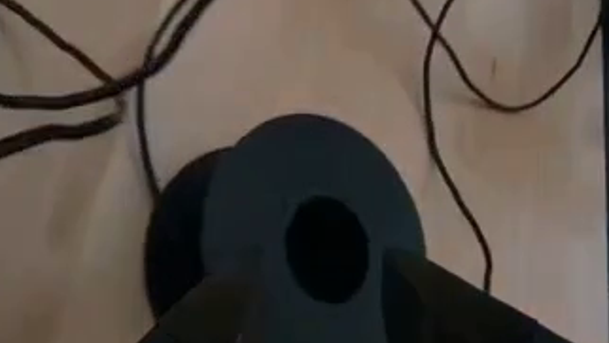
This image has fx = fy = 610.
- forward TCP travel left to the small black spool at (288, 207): 0.03 m.
